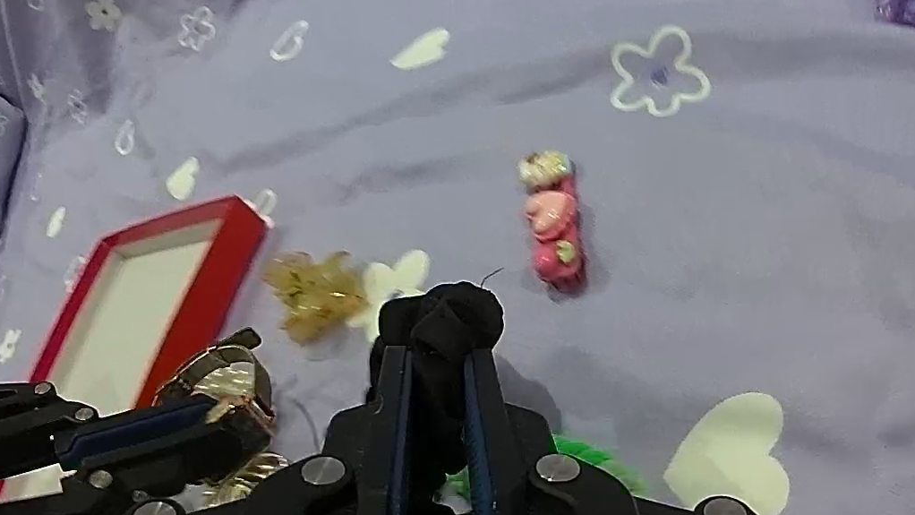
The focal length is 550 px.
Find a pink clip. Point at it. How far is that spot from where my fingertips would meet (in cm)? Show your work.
Where the fingertips would meet: at (436, 372), depth ≈ 12.9 cm
Pink clip: at (555, 238), depth ≈ 18.7 cm
Forward = object depth - fingertip depth = 18.7 - 12.9 = 5.8 cm
Right of the fingertips ≈ 4.1 cm
Down from the fingertips ≈ -3.0 cm
Total distance = √(forward² + right² + down²) = √(5.8² + 4.1² + (-3.0)²) = 7.7 cm
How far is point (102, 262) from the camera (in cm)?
40.3
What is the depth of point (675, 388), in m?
0.144
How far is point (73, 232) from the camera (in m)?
0.480
